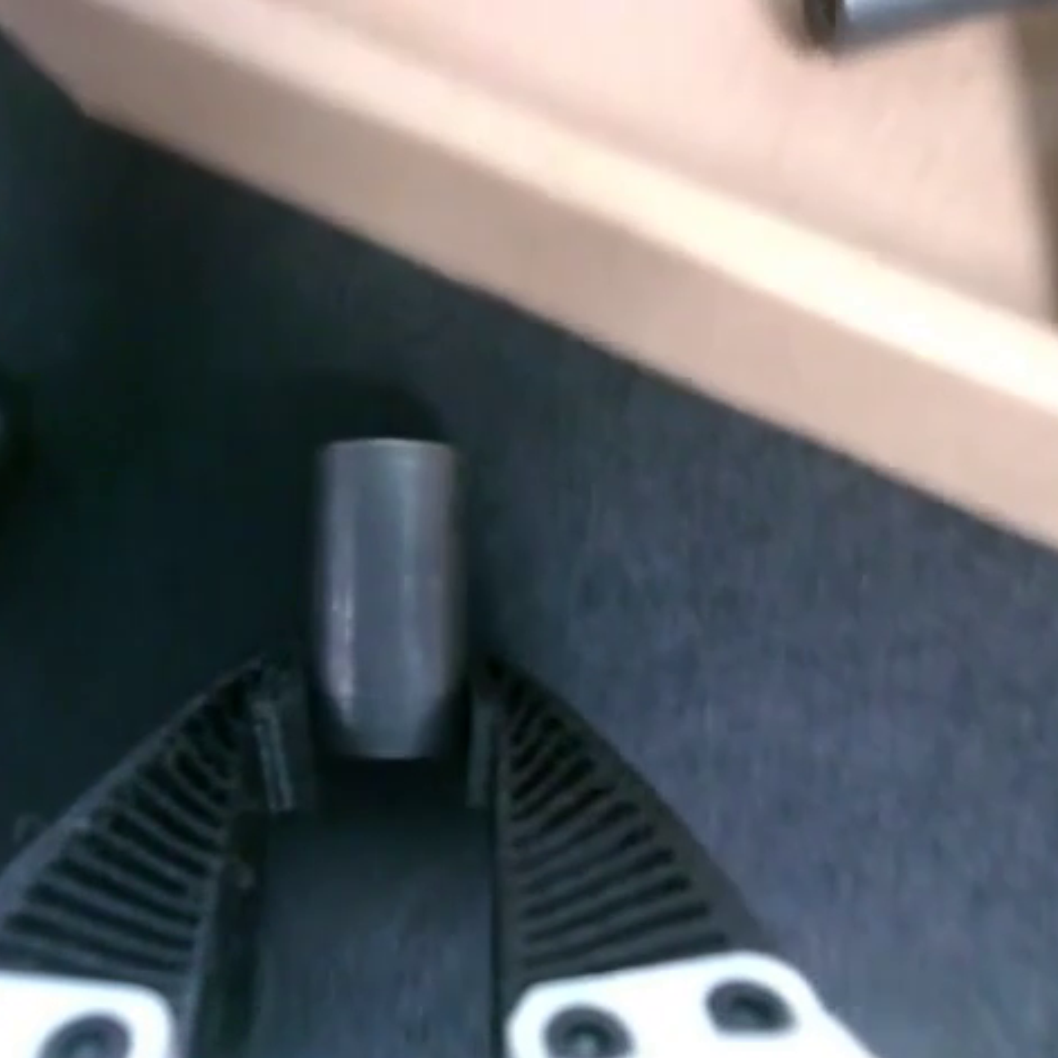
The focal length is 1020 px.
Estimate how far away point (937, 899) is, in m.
0.133
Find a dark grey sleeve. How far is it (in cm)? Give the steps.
Position in the image: (387, 589)
Endpoints: (388, 439), (388, 760)
Span in pixels = 760 - 439 = 321 px
Real span ~ 3.8 cm
Distance from the camera = focal length * real span / span in pixels = 1020 * 3.8 / 321 = 12.1 cm
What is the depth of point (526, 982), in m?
0.082
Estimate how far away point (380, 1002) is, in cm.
13.8
